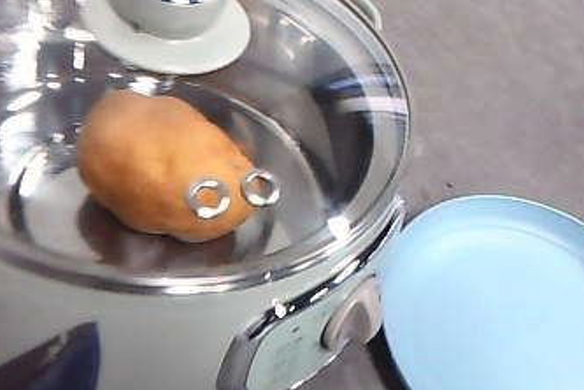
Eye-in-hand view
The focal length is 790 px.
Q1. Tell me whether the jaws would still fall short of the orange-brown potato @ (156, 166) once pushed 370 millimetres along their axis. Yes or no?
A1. No

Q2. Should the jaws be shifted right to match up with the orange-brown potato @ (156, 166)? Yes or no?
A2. No

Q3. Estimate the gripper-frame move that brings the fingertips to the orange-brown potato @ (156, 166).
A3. Left by 101 millimetres, down by 52 millimetres, forward by 240 millimetres

